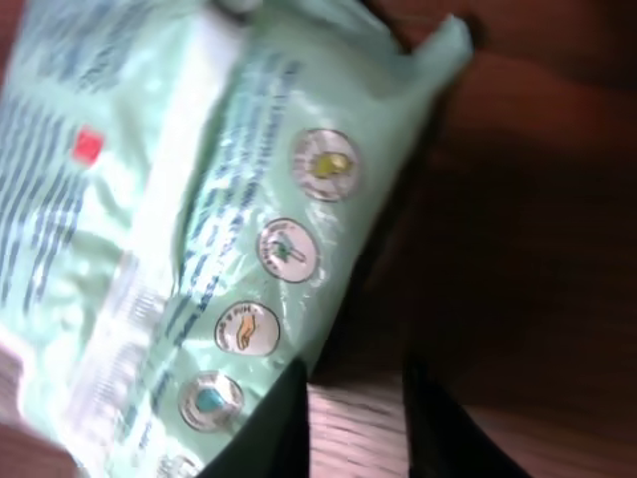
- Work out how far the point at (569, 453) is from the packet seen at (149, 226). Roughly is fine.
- 10cm.
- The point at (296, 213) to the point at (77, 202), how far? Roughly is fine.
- 4cm.
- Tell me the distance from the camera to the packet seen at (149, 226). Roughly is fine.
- 9cm.
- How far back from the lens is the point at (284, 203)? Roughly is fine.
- 8cm.
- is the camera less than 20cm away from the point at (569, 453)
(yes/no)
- Yes.
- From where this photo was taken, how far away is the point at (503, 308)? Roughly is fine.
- 9cm.
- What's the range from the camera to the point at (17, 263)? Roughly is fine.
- 9cm.
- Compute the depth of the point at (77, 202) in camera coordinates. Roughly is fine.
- 9cm.
